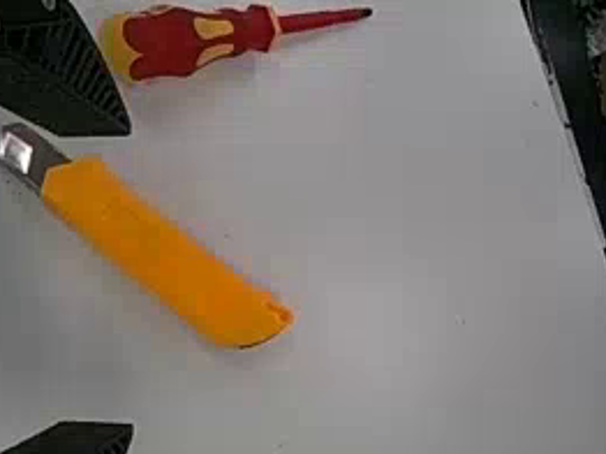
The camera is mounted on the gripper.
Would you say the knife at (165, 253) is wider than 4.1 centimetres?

Nope

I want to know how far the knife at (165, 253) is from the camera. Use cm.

22.5 centimetres

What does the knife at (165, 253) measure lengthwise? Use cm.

14.8 centimetres

